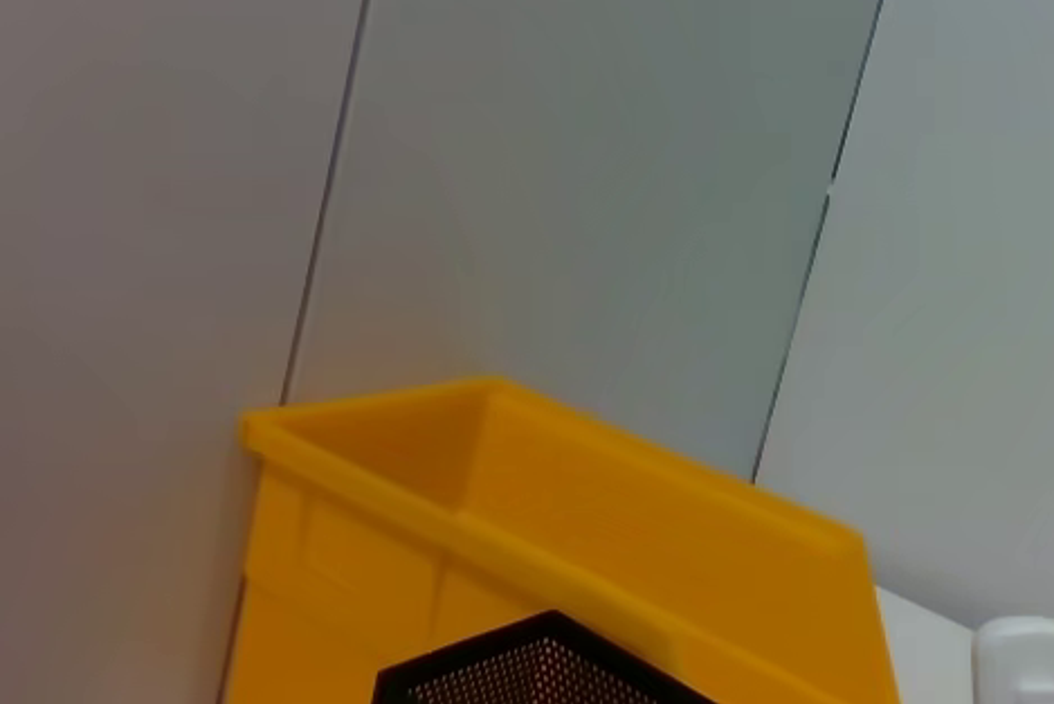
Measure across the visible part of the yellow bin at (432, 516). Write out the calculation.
True span ≈ 22.3 cm
Opposite edges: (248, 580), (868, 580)
Apparent span = 868 − 248 = 620 px
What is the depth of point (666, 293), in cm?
71.0
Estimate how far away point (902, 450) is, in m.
0.821
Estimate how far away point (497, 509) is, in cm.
58.4
